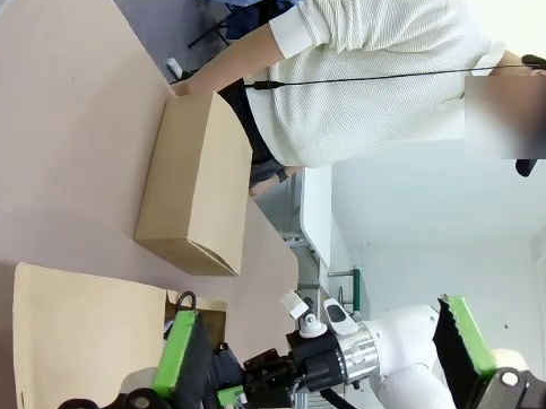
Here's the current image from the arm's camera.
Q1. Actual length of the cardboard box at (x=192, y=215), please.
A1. I'd say 0.277 m.

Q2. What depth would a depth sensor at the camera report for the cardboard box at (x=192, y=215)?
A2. 0.523 m, roughly.

